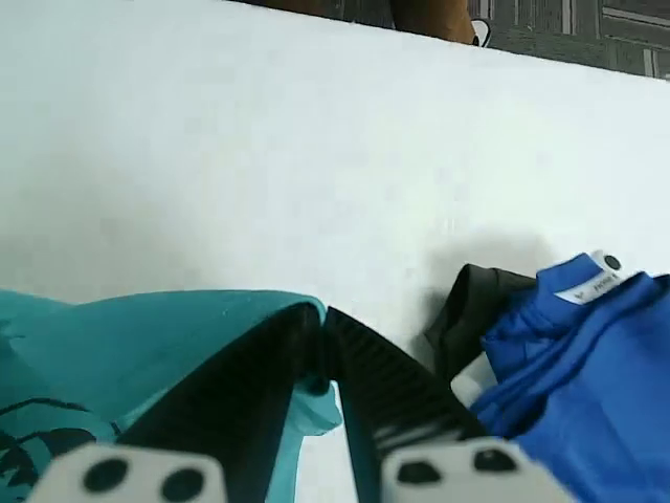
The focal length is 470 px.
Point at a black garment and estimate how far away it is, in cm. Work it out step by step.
Location: (477, 299)
Edges: (434, 357), (503, 271)
Apparent size = sqrt((503 - 434)^2 + (357 - 271)^2) = 110 px
True size: about 7.0 cm
Depth = focal length * true size / apparent size = 470 * 7.0 / 110 = 29.9 cm
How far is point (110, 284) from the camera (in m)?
0.314
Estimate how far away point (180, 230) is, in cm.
32.6
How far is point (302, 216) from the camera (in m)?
0.335
